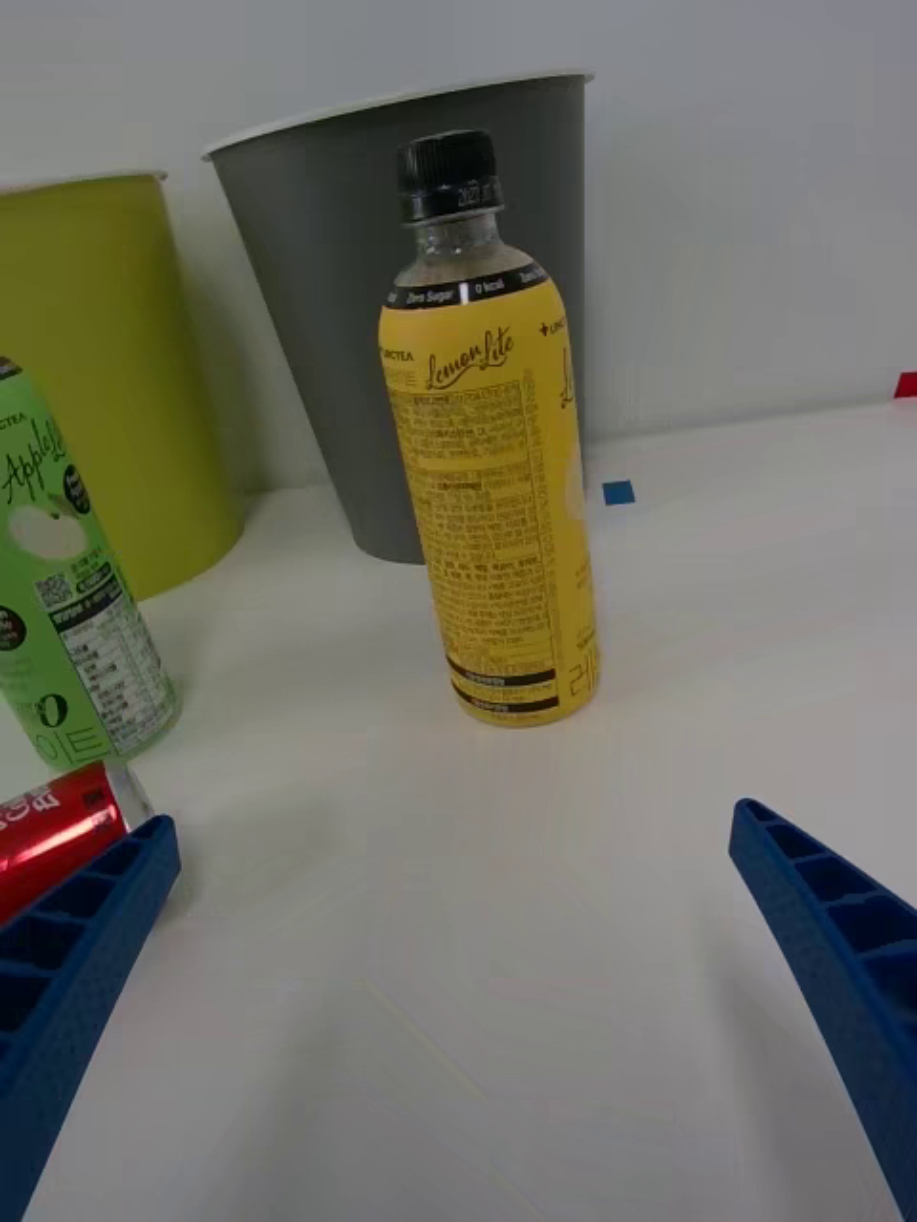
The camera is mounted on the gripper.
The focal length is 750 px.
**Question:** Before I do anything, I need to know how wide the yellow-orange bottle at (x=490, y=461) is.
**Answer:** 61 millimetres.

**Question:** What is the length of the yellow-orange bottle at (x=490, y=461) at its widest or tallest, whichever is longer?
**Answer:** 205 millimetres.

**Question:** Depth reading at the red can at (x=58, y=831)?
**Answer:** 225 millimetres.

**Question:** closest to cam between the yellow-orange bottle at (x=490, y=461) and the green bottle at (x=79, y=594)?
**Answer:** The yellow-orange bottle.

